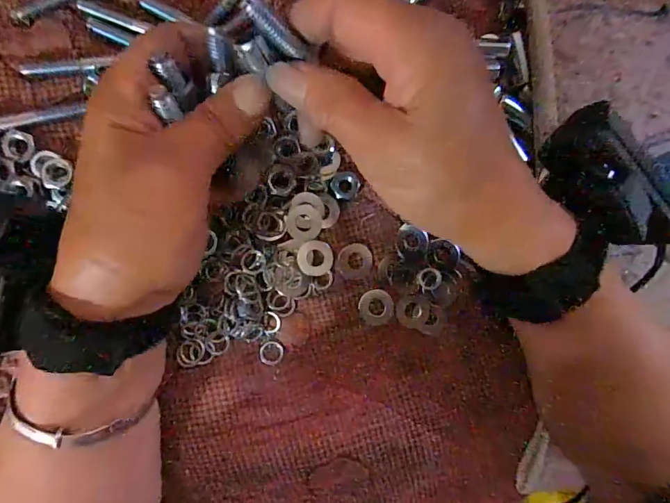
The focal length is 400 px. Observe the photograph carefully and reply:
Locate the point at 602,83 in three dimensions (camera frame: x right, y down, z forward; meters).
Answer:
(0.162, -0.101, 0.243)

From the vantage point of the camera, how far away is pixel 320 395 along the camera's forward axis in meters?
0.242

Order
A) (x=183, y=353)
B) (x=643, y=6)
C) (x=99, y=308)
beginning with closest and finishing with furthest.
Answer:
(x=99, y=308) < (x=183, y=353) < (x=643, y=6)

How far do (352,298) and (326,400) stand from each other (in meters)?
0.064

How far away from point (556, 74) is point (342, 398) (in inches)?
9.23

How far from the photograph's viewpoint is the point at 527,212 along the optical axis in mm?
169

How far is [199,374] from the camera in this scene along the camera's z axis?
22.8 cm

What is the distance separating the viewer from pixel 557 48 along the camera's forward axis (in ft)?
0.796

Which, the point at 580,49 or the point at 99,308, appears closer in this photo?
the point at 99,308

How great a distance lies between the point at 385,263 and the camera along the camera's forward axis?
0.248m

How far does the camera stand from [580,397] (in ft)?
0.873

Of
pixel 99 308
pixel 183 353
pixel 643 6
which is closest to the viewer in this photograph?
pixel 99 308

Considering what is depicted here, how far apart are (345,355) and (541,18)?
236mm

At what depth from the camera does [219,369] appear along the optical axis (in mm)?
232

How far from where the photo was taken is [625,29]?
9.60 inches

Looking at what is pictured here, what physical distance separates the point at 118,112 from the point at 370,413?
20.5 centimetres

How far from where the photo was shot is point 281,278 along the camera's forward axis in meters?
0.236

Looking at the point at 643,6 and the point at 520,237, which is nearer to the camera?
the point at 520,237

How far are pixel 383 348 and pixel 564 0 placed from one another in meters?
0.237

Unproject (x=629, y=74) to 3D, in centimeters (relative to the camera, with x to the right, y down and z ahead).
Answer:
(17.9, -10.7, 24.4)

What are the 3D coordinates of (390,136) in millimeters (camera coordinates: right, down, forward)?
(22, -46, 161)

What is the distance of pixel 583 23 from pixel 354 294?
214 millimetres

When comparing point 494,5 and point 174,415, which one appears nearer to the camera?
point 174,415
